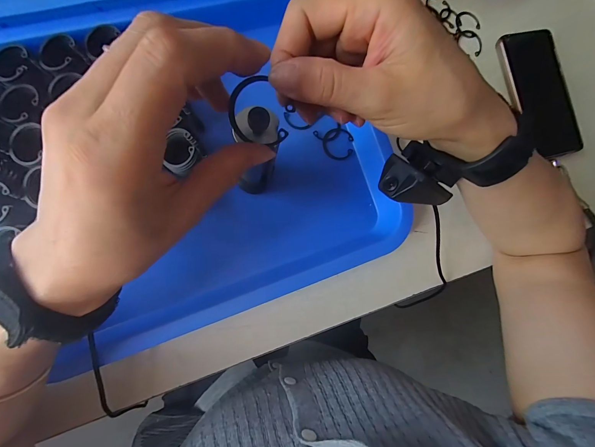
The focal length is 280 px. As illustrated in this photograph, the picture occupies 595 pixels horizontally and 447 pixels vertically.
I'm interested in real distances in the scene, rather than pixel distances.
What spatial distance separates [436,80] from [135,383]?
1.088 feet

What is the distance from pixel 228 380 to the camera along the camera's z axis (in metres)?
0.367

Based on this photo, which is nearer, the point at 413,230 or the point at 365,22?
the point at 365,22

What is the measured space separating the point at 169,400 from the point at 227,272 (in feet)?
0.839

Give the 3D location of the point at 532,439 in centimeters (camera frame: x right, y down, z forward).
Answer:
(15.2, 13.9, 18.1)

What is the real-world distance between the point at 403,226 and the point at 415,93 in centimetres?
17.3

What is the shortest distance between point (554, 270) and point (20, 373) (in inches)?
16.33

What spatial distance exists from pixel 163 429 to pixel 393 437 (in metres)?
0.334

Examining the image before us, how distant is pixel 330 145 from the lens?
0.316 meters

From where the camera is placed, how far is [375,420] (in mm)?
217

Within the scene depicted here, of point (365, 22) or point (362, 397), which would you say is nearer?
point (365, 22)

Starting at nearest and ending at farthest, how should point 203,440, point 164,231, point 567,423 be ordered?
point 164,231 < point 567,423 < point 203,440

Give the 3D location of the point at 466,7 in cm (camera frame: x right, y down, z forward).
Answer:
(21.7, -27.8, 36.2)

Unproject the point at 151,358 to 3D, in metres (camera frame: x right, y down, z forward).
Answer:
(-0.140, 0.129, 0.270)

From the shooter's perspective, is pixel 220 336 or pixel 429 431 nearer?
pixel 429 431

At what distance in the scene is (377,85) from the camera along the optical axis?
5.26 inches

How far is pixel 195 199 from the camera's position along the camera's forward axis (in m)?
0.135

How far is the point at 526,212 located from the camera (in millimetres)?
234

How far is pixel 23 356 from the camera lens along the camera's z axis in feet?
0.533

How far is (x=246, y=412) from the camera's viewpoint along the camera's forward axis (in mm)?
237

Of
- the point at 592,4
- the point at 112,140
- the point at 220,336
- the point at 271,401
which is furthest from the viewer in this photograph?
the point at 592,4

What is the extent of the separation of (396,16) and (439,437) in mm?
256

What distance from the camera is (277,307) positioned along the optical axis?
11.59 inches
